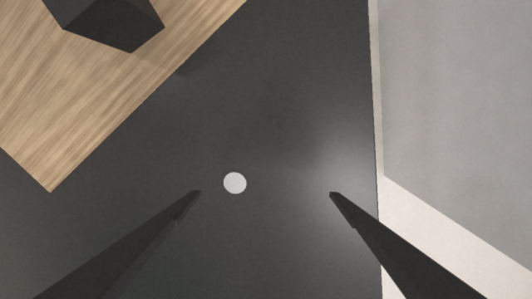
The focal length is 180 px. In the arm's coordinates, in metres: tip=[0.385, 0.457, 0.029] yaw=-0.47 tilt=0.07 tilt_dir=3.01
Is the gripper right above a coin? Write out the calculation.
Coin: pixel (234, 182)
Where the gripper would land: (267, 176)
Error right in the image ~ -0.029 m
Error up in the image ~ -0.007 m
Image right, in the arm's axes = (cos(yaw), sin(yaw)) = (cos(-0.47), sin(-0.47)) = (0.892, -0.453)
Image up, in the arm's axes = (-sin(yaw), cos(yaw)) = (0.453, 0.892)
Move = error right * image right + error up * image up = -0.029 * (0.892, -0.453) + (-0.007) * (0.453, 0.892) = (-0.029, 0.007) m
Goal = tip + move = (0.385, 0.457) + (-0.029, 0.007) = (0.356, 0.464) m
Distance to move = sqrt((-0.029)**2 + 0.007**2) = 0.030 m
Lined up (within 0.02 m)? 0.030 >= 0.02, so no
